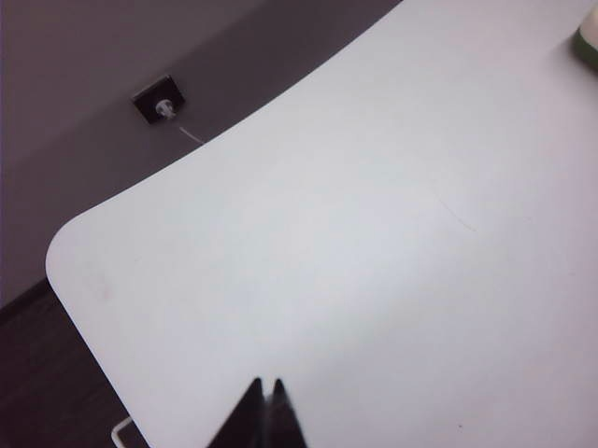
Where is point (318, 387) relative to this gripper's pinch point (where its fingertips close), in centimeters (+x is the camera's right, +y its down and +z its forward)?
(1.9, 10.4, 27.4)

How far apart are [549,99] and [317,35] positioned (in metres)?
0.691

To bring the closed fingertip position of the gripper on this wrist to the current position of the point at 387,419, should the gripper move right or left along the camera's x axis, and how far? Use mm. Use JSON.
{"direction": "right", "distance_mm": 76}

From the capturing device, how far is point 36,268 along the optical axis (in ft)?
3.501

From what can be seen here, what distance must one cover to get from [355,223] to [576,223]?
0.666ft

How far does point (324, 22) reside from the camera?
39.03 inches

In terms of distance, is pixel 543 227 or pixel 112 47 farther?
pixel 112 47

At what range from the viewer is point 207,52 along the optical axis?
84.7 centimetres

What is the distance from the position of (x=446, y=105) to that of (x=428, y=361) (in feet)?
0.851

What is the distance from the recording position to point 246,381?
0.376m

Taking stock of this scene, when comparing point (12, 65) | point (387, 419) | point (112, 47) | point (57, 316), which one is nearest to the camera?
point (387, 419)

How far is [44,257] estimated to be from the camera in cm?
104.6

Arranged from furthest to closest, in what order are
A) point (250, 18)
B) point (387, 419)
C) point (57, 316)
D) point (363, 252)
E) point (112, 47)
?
point (57, 316), point (250, 18), point (112, 47), point (363, 252), point (387, 419)

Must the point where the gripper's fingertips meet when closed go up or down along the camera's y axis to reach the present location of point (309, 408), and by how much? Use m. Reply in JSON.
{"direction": "down", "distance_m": 0.119}

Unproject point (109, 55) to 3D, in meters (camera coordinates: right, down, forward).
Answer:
(-0.332, -0.286, 0.718)

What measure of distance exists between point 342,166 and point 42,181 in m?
0.701

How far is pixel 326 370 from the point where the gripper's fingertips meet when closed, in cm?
29.4

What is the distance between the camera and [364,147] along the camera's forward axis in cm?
43.9

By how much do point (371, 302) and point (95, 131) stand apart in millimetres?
694

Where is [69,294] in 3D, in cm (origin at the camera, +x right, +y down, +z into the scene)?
(-23.2, 6.8, 41.7)

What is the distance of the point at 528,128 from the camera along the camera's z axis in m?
0.431

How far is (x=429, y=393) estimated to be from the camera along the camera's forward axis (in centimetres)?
36.0

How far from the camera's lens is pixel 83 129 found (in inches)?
31.81

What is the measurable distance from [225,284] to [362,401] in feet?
0.532

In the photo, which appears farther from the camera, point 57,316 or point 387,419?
point 57,316

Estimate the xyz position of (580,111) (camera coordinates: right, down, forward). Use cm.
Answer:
(27.7, -11.5, 43.2)

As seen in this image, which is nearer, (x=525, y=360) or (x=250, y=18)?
(x=525, y=360)
